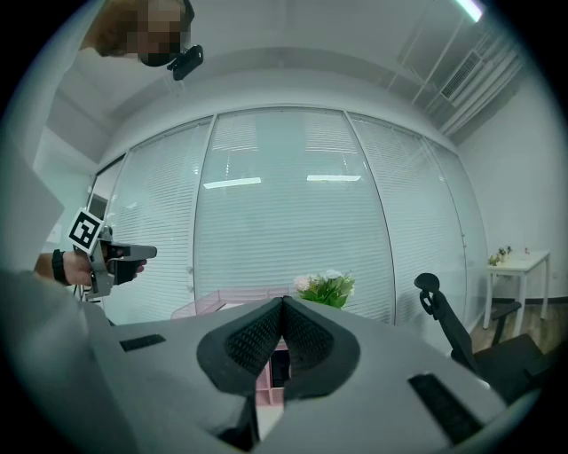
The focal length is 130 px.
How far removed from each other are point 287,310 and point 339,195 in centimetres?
73.2

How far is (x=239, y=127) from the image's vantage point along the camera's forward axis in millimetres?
840

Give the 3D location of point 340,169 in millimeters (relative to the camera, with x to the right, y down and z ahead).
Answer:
(348, -355, 764)

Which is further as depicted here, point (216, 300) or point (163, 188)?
point (163, 188)

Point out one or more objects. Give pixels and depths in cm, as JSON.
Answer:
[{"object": "organizer", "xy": [213, 304], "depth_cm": 46.4}]

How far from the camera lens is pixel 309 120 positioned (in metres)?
0.879

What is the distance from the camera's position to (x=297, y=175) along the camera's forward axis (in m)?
0.741

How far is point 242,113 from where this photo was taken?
0.886m

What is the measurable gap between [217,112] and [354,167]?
119.2cm

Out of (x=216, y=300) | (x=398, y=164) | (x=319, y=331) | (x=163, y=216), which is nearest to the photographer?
(x=319, y=331)

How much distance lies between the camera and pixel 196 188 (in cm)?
70.1

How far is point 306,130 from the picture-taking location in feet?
2.763

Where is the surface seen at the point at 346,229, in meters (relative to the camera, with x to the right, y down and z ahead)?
(0.328, 0.013, 0.673)

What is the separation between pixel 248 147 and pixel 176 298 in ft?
3.275

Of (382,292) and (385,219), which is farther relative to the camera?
(385,219)

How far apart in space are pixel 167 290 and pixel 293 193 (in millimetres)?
891

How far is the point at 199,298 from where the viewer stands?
1.846 feet

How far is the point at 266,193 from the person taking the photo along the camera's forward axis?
706mm
